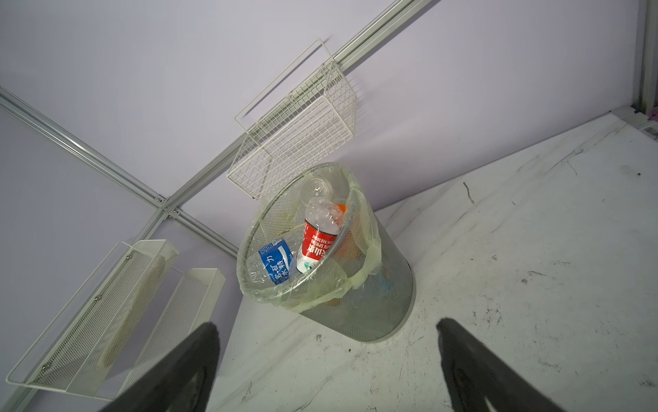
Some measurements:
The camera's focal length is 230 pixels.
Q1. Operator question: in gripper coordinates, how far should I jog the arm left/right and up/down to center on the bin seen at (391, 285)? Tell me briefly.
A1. Go 4.9 inches right and 9.1 inches down.

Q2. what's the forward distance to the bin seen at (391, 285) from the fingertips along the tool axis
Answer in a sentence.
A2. For the fingertips to be even with the bin seen at (391, 285), the arm must advance 9.7 inches.

